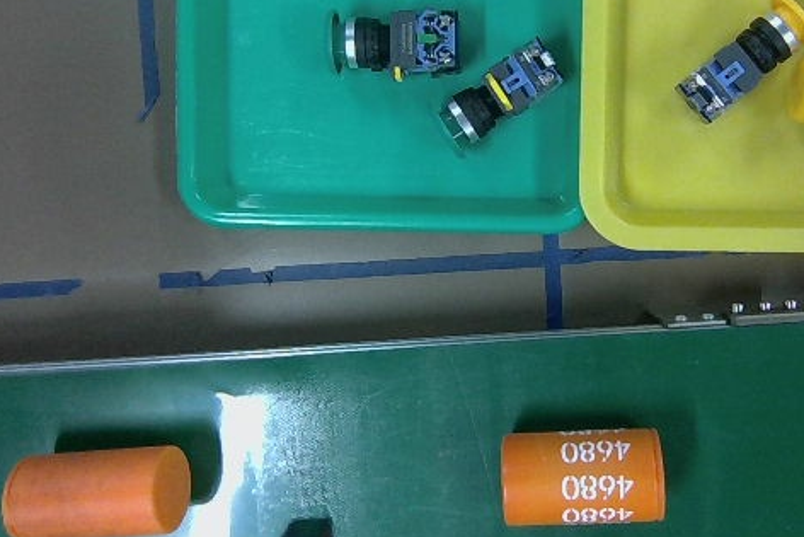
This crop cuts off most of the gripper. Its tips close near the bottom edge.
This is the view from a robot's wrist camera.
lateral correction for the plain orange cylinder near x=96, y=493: Left.
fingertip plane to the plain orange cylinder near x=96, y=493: 24.4 cm.
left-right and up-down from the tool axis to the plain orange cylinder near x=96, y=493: Left 23.0 cm; down 10.0 cm.
